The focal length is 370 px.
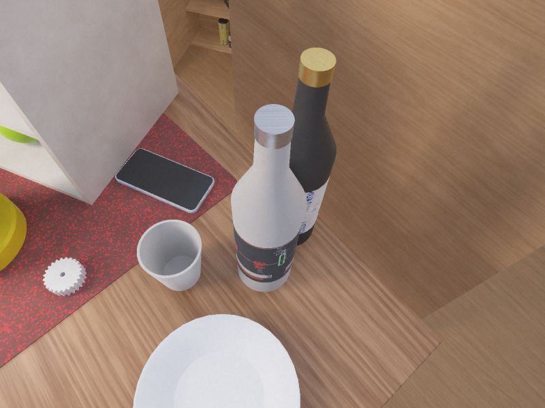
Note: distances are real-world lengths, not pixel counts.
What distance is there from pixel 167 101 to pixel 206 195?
0.698ft

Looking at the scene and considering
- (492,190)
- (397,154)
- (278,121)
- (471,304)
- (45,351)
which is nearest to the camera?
(278,121)

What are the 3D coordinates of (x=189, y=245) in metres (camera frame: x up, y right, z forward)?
(-0.056, -0.113, 0.503)

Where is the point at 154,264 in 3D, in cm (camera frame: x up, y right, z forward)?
(-7.9, -15.5, 48.7)

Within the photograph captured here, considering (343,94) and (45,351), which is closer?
(45,351)

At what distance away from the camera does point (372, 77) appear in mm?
633

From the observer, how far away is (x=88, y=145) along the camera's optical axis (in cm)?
51.4

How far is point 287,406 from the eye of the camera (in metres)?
0.428

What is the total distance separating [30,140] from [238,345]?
45.3 cm

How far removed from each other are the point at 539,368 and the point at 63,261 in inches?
59.47

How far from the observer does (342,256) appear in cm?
54.6

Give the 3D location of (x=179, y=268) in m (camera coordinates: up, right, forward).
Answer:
(-0.091, -0.131, 0.521)

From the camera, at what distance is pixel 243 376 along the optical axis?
455 millimetres

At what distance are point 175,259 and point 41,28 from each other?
1.034ft

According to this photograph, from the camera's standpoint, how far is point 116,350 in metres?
0.467

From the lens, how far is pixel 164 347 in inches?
17.73

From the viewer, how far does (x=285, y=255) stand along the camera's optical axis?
16.40 inches

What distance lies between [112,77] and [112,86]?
0.012 meters

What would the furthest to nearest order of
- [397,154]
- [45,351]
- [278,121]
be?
[397,154], [45,351], [278,121]

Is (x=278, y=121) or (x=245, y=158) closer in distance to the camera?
(x=278, y=121)

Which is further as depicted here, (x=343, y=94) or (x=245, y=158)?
(x=343, y=94)

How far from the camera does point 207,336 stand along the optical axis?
1.537 feet

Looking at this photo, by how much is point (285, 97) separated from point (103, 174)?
1.560 feet
